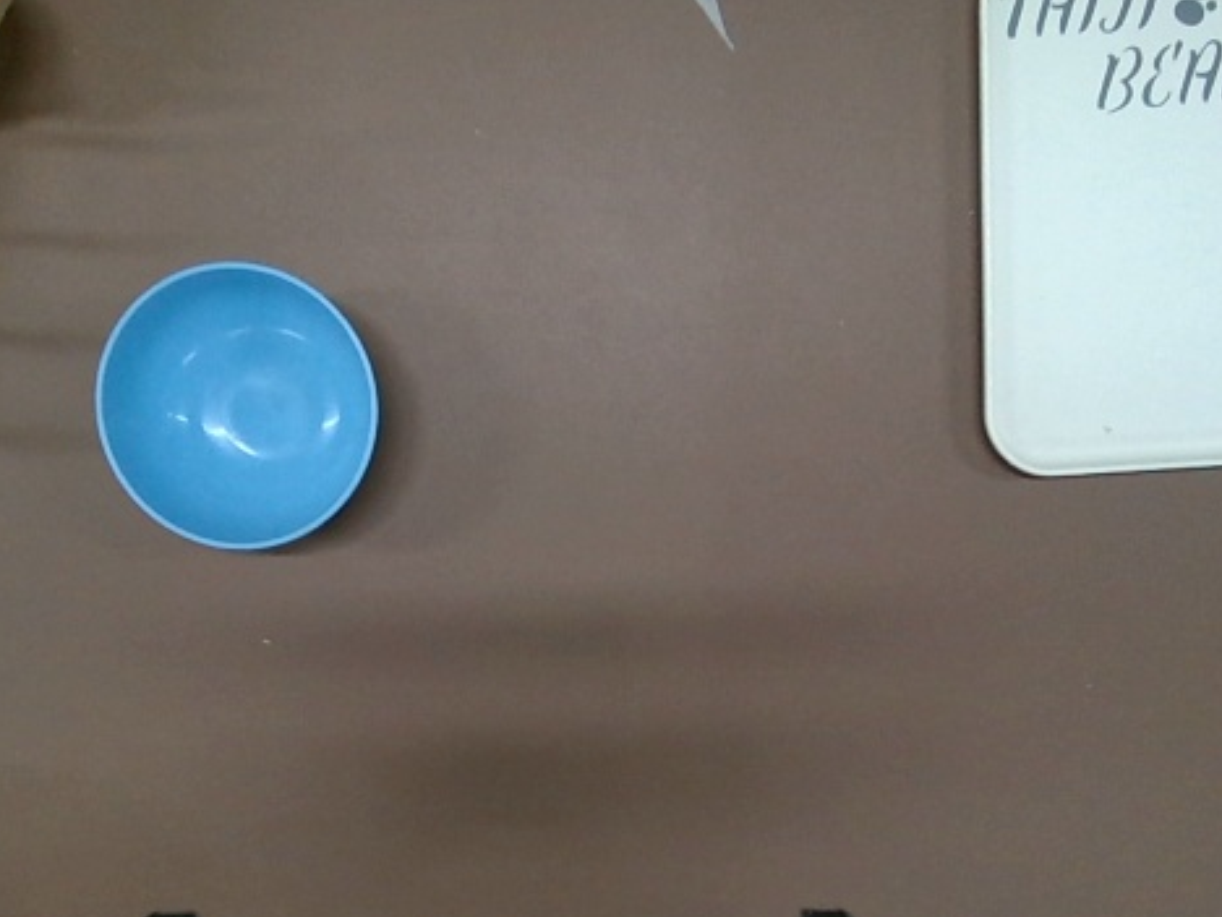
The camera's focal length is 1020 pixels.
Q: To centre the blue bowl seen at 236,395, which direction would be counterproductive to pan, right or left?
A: right
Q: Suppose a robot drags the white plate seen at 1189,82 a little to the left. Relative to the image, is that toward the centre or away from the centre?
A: toward the centre
